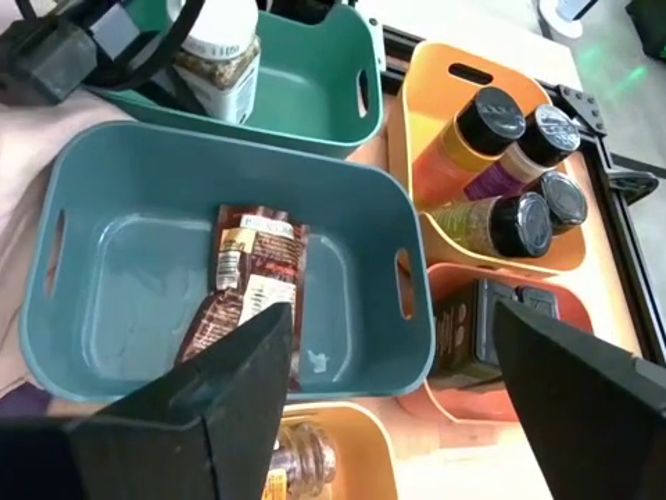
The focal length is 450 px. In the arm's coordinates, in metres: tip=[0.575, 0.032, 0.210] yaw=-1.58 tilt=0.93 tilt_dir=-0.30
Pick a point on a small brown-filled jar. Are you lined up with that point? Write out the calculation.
Small brown-filled jar: at (299, 459)
Where the gripper would land if it went straight down: (242, 436)
Offset right in the image ≈ 0.028 m
Offset up in the image ≈ -0.015 m
Image right, in the arm's axes = (cos(yaw), sin(yaw)) = (cos(-1.58), sin(-1.58)) = (-0.009, -1.000)
Image up, in the arm's axes = (-sin(yaw), cos(yaw)) = (1.000, -0.009)
Move = offset right * image right + offset up * image up = 0.028 * (-0.009, -1.000) + (-0.015) * (1.000, -0.009) = (-0.015, -0.028) m
Target = tip + move = (0.575, 0.032) + (-0.015, -0.028) = (0.560, 0.004) m
Length of the move = sqrt((-0.015)^2 + (-0.028)^2) = 0.032 m
Lined up (within 0.02 m)? 0.032 >= 0.02, so no
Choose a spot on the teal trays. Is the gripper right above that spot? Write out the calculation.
Teal trays: at (153, 209)
Where the gripper would land if it went straight down: (242, 436)
Offset right in the image ≈ -0.078 m
Offset up in the image ≈ 0.135 m
Image right, in the arm's axes = (cos(yaw), sin(yaw)) = (cos(-1.58), sin(-1.58)) = (-0.009, -1.000)
Image up, in the arm's axes = (-sin(yaw), cos(yaw)) = (1.000, -0.009)
Move = offset right * image right + offset up * image up = -0.078 * (-0.009, -1.000) + 0.135 * (1.000, -0.009) = (0.136, 0.077) m
Target = tip + move = (0.575, 0.032) + (0.136, 0.077) = (0.711, 0.109) m
Length of the move = sqrt(0.136^2 + 0.077^2) = 0.156 m
Lined up (within 0.02 m)? 0.156 >= 0.02, so no
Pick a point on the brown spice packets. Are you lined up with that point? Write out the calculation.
Brown spice packets: at (249, 271)
Where the gripper would land if it went straight down: (242, 436)
Offset right in the image ≈ -0.011 m
Offset up in the image ≈ 0.097 m
Image right, in the arm's axes = (cos(yaw), sin(yaw)) = (cos(-1.58), sin(-1.58)) = (-0.009, -1.000)
Image up, in the arm's axes = (-sin(yaw), cos(yaw)) = (1.000, -0.009)
Move = offset right * image right + offset up * image up = -0.011 * (-0.009, -1.000) + 0.097 * (1.000, -0.009) = (0.097, 0.010) m
Target = tip + move = (0.575, 0.032) + (0.097, 0.010) = (0.672, 0.042) m
Length of the move = sqrt(0.097^2 + 0.010^2) = 0.098 m
Lined up (within 0.02 m)? 0.098 >= 0.02, so no
